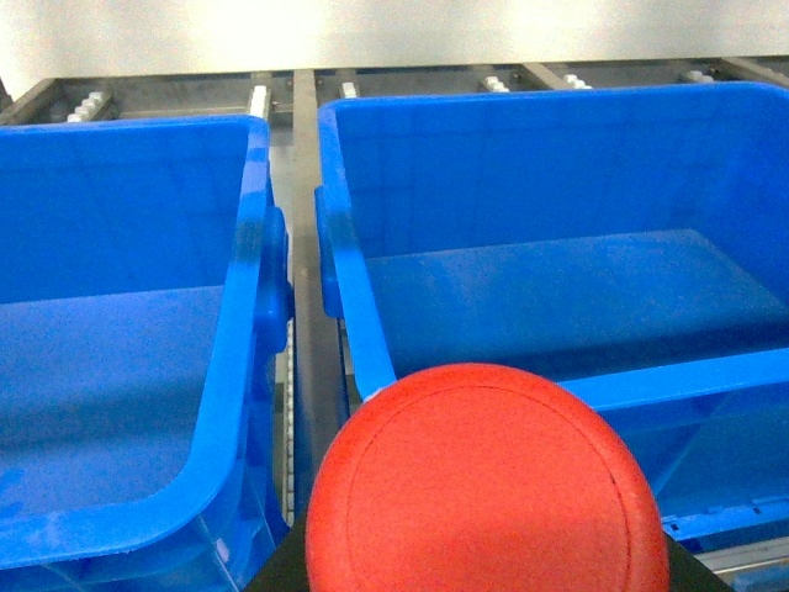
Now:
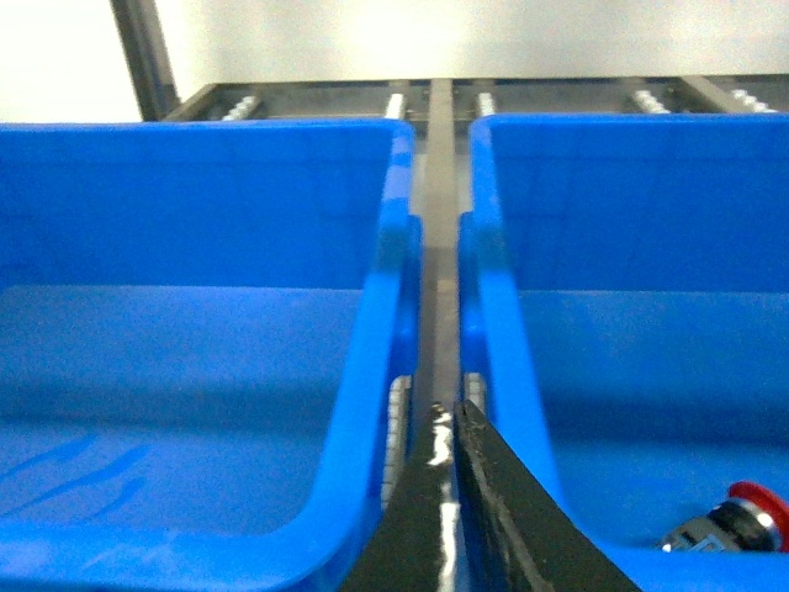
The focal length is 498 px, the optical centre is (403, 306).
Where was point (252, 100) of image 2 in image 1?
[99, 96]
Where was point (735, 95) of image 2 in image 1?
[568, 79]
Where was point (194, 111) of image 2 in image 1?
[31, 110]
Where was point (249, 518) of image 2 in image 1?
hidden
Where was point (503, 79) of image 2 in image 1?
[364, 68]
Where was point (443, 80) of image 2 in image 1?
[305, 71]
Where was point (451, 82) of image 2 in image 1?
[313, 72]
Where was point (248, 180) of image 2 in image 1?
[102, 184]
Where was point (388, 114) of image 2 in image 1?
[253, 106]
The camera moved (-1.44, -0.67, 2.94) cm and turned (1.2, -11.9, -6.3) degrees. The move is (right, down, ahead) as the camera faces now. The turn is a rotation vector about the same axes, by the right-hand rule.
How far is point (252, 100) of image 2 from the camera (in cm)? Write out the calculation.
Match in image 1: (99, 96)
Lens distortion: small
Without the rotation = (99, 96) rotated by (-1.2, 11.9, 6.3) degrees = (249, 103)
Shift in x = 249 - 252 = -3 px, too small to triangulate
Depth ~ 94.5 cm
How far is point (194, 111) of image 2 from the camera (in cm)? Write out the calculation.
Match in image 1: (31, 110)
Lens distortion: small
Without the rotation = (31, 110) rotated by (-1.2, 11.9, 6.3) degrees = (194, 114)
Shift in y = 114 - 111 = 3 px, too small to triangulate
Depth ~ 87.7 cm
